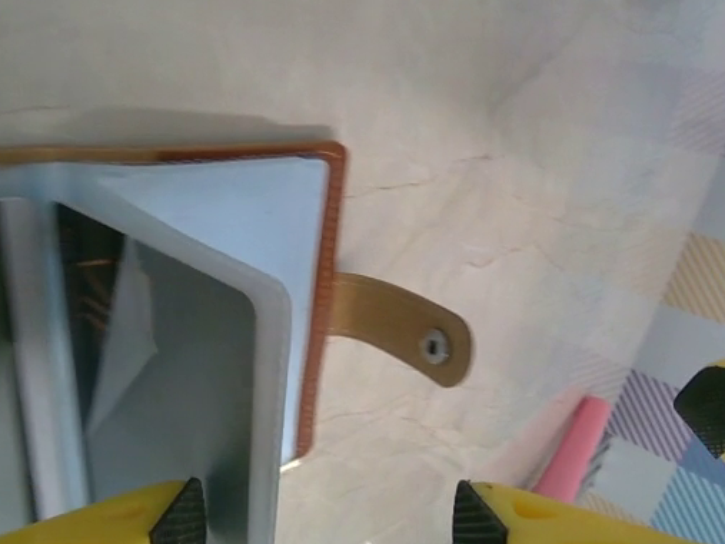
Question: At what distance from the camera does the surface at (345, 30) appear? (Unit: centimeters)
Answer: It's about 14.8 cm away.

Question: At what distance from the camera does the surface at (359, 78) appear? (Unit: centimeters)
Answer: It's about 15.7 cm away.

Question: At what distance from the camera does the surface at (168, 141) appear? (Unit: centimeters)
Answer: It's about 11.9 cm away.

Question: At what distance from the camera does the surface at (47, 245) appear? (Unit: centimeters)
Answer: It's about 9.7 cm away.

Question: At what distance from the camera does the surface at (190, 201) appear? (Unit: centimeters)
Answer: It's about 11.6 cm away.

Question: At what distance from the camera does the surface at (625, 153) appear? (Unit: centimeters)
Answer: It's about 35.6 cm away.

